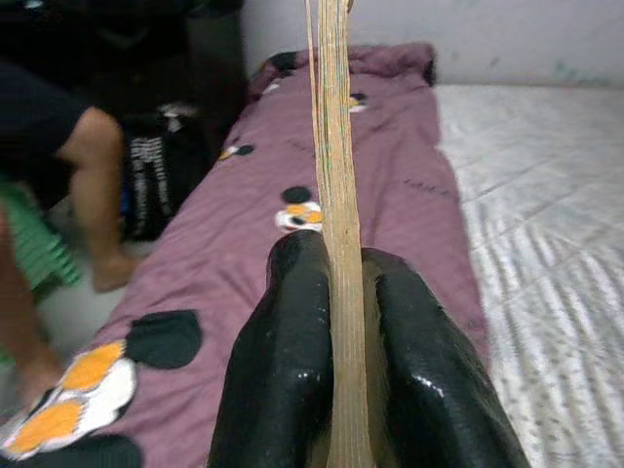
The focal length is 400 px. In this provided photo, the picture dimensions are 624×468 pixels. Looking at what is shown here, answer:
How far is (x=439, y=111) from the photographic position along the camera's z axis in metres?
1.069

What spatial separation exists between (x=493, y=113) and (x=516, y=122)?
72mm

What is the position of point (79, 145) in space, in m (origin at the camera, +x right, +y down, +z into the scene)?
(-0.525, -0.193, 0.883)

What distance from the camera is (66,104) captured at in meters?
0.869

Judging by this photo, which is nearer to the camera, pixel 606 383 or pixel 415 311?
pixel 415 311

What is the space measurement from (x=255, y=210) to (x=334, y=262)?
60.2 centimetres

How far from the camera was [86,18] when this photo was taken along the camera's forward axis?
2.985ft

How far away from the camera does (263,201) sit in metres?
0.701

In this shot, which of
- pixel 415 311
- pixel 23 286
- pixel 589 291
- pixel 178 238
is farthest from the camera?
pixel 23 286

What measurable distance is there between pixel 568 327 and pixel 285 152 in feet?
1.944

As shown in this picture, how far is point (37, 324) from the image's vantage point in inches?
35.20

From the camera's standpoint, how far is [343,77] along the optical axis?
103 millimetres

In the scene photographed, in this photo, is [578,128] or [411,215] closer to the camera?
[411,215]

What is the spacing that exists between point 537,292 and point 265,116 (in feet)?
2.369

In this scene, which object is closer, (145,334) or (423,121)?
(145,334)

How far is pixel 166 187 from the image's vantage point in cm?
117.9

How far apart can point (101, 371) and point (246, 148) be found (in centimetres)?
54.8

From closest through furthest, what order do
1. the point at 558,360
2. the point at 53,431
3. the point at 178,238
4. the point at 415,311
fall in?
the point at 415,311, the point at 53,431, the point at 558,360, the point at 178,238

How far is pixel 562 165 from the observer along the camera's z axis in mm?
821

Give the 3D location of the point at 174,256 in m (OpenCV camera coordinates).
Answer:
(-0.210, 0.037, 0.592)

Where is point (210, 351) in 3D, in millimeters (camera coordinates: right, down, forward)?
(-121, 139, 460)

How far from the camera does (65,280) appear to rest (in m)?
1.103

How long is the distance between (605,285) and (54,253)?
3.962 feet
